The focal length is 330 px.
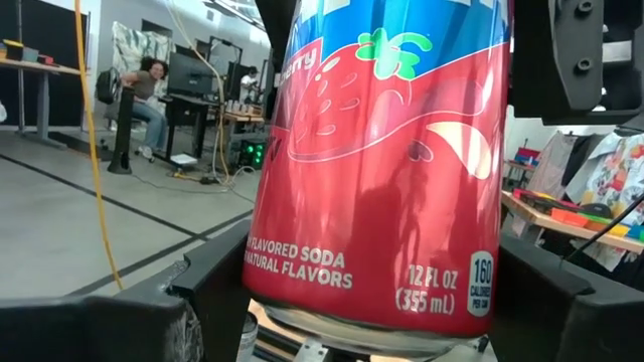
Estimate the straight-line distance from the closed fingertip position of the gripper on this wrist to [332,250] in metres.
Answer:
0.040

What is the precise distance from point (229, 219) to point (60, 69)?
2993 mm

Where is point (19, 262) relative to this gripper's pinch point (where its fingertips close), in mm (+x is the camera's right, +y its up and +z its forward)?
(-1942, -481, 1934)

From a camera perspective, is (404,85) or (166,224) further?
(166,224)

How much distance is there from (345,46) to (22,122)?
5.758 meters

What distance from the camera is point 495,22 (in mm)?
81

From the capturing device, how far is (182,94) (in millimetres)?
4688

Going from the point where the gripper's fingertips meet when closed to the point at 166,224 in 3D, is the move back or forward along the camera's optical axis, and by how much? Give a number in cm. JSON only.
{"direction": "forward", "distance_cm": 290.5}

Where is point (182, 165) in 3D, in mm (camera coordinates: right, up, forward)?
(-2025, 266, 4633)

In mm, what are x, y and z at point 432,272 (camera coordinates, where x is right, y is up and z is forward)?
(23, -19, 70)

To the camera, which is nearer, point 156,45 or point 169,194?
point 169,194

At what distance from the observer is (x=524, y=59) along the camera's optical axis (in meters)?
0.117

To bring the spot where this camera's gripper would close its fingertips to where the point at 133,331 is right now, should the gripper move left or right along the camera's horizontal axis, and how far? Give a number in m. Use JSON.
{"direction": "left", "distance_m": 0.042}

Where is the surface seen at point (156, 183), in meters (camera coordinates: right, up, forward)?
(-2.069, 0.006, 3.989)

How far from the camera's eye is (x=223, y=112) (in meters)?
4.899

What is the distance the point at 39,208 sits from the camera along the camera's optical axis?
274.1 cm

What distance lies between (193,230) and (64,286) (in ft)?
3.771

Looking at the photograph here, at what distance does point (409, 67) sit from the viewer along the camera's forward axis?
74 mm

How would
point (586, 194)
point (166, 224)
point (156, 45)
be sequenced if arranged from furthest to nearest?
point (156, 45) → point (586, 194) → point (166, 224)

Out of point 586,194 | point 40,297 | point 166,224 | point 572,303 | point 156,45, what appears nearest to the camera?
point 572,303

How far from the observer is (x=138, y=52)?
4.584 meters

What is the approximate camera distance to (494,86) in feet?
0.261

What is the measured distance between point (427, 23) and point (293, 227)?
5.6 centimetres

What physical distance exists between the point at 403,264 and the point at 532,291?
0.109ft

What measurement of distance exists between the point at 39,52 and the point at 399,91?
537.0cm

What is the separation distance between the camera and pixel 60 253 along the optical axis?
2227 millimetres

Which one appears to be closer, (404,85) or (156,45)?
(404,85)
